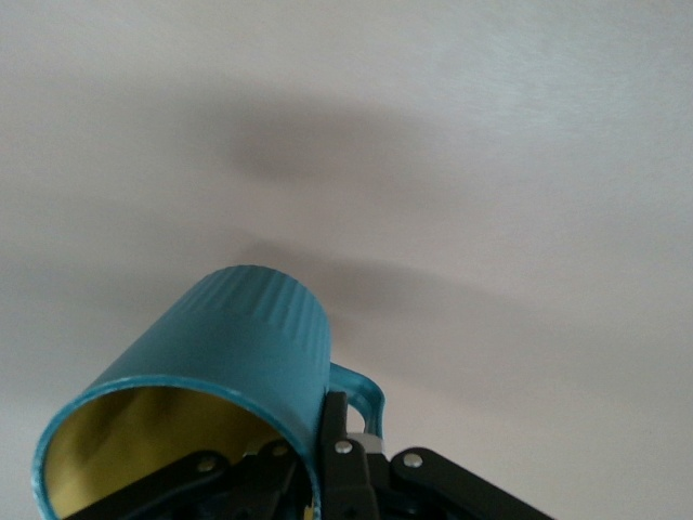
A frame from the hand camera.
**Say how much deeper the surface at x=589, y=195 sits than the small handle at x=357, y=395. (in centimetres)**
3.9 cm

**how far away is the small handle at x=357, y=395 from the surface at x=128, y=249
(in centimetres)**
18.3 cm

**Which is further off, the surface at x=514, y=275 or the surface at x=72, y=482?**
the surface at x=514, y=275

**Depth reading at the surface at x=128, y=249? (in centimetres)**
27.3 cm

**camera to the surface at x=380, y=69 distance pls
(in centimetres)**
22.0 cm

**Order the surface at x=642, y=442 and the surface at x=404, y=145 by distance to the camera: which is closest?**
the surface at x=404, y=145

